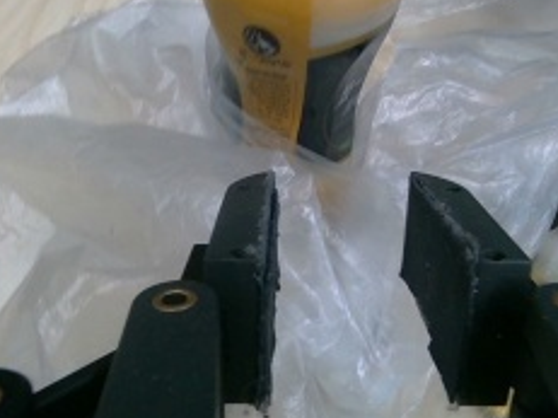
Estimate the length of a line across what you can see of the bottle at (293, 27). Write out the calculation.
Real size ≈ 5.0 cm
Endpoints: (213, 27), (387, 27)
Size in pixels = 387 - 213 = 174 px
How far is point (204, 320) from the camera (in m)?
0.065
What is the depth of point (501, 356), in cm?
7.7
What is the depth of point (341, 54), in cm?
14.8
